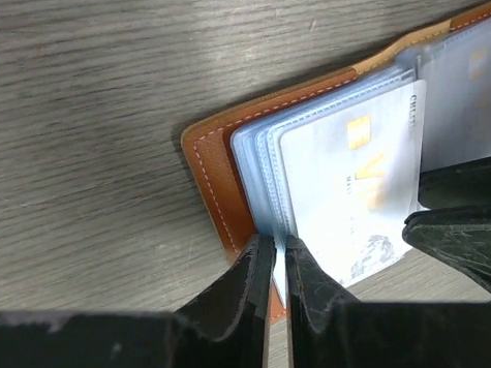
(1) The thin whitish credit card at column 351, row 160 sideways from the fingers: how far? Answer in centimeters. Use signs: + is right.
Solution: 3
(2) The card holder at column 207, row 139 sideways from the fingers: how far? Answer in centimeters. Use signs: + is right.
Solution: -2
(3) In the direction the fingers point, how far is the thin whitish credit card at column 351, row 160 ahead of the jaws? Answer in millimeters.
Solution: 16
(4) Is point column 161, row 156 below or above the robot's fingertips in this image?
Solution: above
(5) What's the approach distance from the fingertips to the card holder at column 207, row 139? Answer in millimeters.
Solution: 7
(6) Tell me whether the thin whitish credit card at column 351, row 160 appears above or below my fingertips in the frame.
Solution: above
